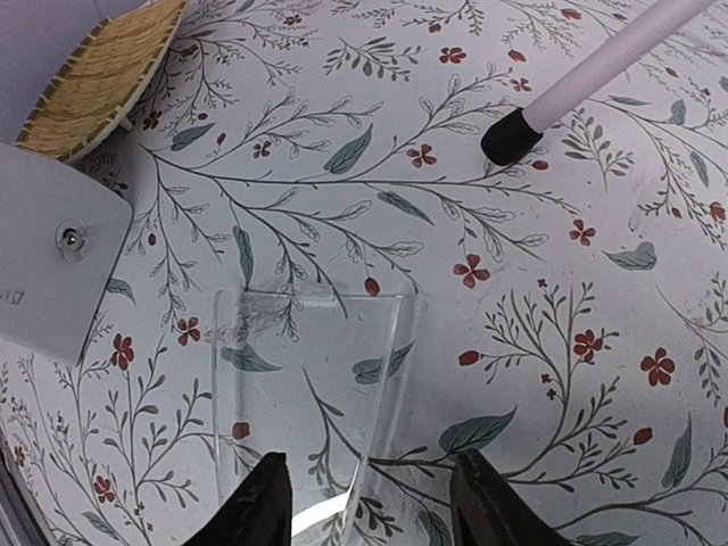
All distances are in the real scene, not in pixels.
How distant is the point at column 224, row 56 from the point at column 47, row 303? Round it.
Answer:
21 cm
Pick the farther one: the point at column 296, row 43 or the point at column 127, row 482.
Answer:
the point at column 296, row 43
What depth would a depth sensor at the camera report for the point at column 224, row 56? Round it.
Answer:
24 cm
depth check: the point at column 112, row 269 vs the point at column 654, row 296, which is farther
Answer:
the point at column 112, row 269
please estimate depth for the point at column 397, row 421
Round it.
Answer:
14 cm
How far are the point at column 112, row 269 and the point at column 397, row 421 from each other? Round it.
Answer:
18 cm
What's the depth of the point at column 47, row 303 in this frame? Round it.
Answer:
15 cm
